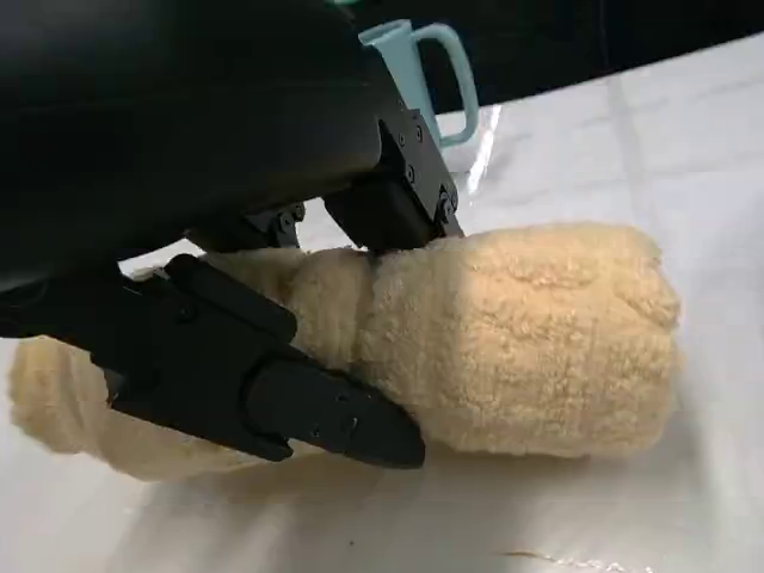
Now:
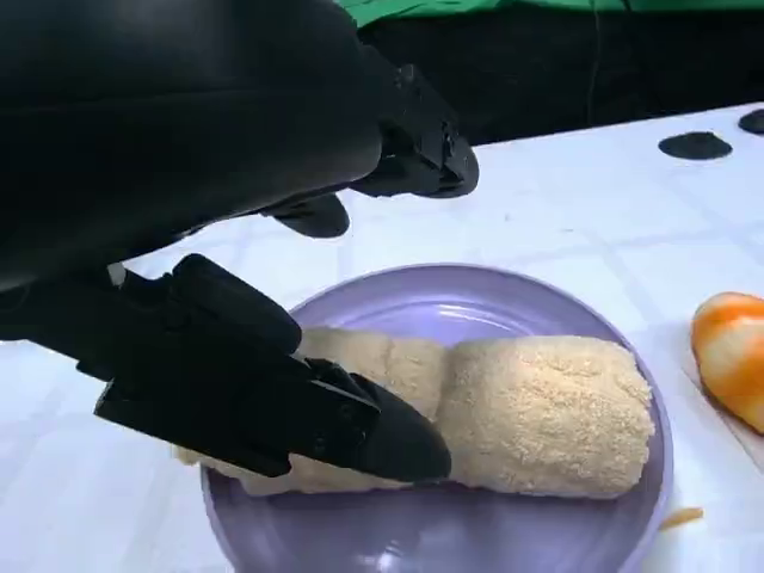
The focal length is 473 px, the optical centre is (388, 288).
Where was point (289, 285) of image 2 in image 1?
[746, 142]
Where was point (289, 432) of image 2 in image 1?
on the gripper
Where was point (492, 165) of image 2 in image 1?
out of view
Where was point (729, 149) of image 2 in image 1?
out of view
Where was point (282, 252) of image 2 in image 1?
[697, 114]
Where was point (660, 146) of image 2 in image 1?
out of view
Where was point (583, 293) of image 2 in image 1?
out of view
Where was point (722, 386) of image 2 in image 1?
out of view
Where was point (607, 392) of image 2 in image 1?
moved
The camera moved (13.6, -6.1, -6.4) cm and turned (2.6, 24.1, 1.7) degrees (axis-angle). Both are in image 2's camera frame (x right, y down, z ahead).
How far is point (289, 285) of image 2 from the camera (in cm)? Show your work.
Same point in image 1: (746, 142)
Lens distortion: small
Corrected for the turn = (746, 142) rotated by (-2.6, -24.1, -1.7) degrees = (492, 183)
Shift in x = 492 − 289 = 203 px
Pixels from centre = 492 − 388 = 104 px
Depth = (focal length × move right − pixels from centre × move ahead) ÷ shift = (473 × 13.6 − 104 × (-6.4)) ÷ 203 = (6432.8 − (-665.6)) ÷ 203 = 7098.4 ÷ 203 = 35.0 cm
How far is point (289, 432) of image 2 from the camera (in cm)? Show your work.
Same point in image 1: it moves with the camera, so can't triangulate
Estimated depth ≈ 10.0 cm
